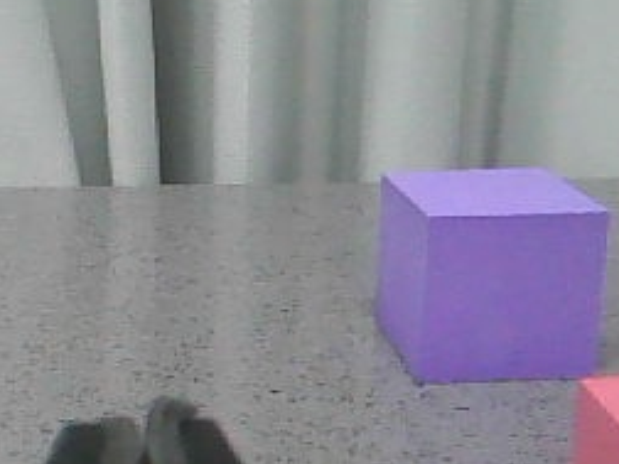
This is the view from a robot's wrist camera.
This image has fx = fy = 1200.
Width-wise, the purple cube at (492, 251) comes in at 8.0 cm.
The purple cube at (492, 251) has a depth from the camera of 39.9 cm.
